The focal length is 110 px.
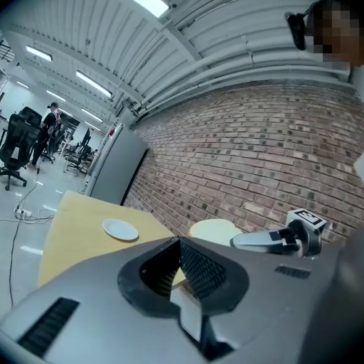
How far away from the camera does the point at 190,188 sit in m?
0.955

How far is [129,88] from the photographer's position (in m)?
2.135

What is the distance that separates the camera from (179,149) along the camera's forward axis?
1248 mm

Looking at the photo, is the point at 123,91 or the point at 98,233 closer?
the point at 98,233

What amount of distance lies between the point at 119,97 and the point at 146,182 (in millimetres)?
3539

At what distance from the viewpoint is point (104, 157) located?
1317mm

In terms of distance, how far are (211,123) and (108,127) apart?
17.919 feet

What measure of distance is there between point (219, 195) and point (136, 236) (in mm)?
607

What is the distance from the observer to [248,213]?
600 millimetres

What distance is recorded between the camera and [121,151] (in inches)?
57.12

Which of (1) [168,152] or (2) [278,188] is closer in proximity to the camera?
(2) [278,188]

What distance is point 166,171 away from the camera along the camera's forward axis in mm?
1256

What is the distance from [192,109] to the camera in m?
1.411

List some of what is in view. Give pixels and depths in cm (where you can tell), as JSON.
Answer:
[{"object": "bread", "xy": [212, 231]}, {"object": "plate", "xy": [121, 229], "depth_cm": 41.3}]

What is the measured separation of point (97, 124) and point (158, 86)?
396.5cm

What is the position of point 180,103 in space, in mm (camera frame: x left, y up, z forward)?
(28, 1546, 1812)

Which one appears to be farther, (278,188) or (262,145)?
(262,145)

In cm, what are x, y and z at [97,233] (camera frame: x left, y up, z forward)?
(31.4, -19.0, 31.3)
